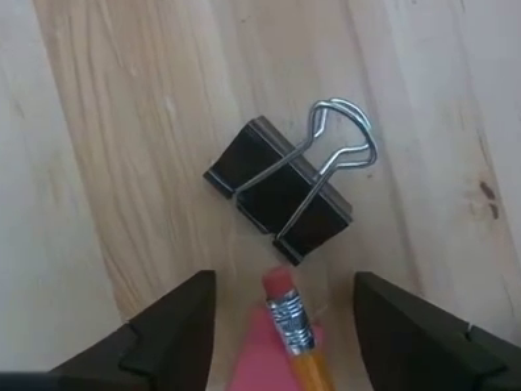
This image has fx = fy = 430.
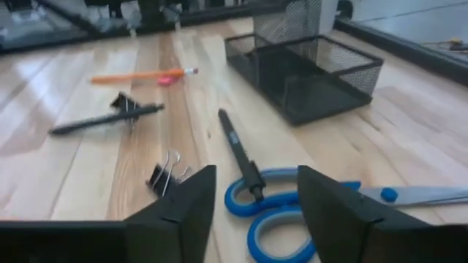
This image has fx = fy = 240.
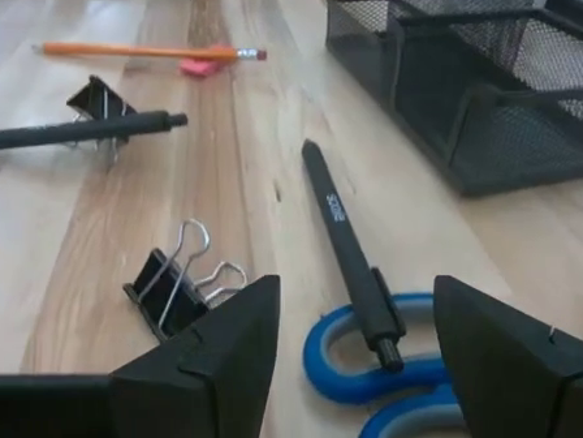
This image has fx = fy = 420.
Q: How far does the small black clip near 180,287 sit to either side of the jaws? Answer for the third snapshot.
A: Left 5.7 centimetres
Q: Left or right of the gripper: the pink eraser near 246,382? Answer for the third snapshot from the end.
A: Left
